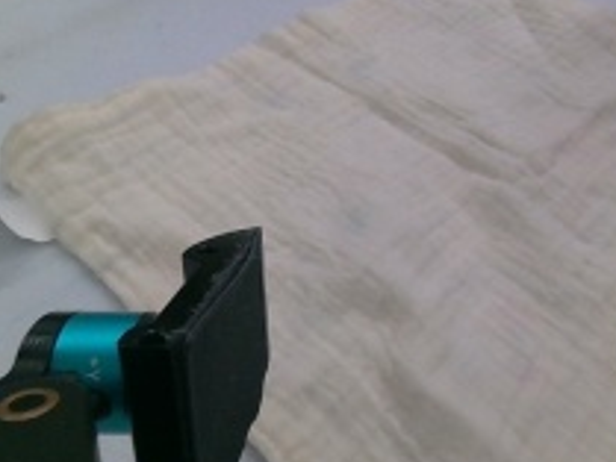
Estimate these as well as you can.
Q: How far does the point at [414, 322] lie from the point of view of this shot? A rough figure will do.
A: Estimated at 21 centimeters.
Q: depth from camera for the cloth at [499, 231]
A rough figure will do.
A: Roughly 24 centimeters from the viewpoint.
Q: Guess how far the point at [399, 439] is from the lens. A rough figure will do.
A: It's roughly 19 centimeters from the lens.
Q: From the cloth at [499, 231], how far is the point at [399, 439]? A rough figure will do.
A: Close to 9 centimeters.
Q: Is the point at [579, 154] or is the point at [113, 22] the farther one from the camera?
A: It's the point at [113, 22].
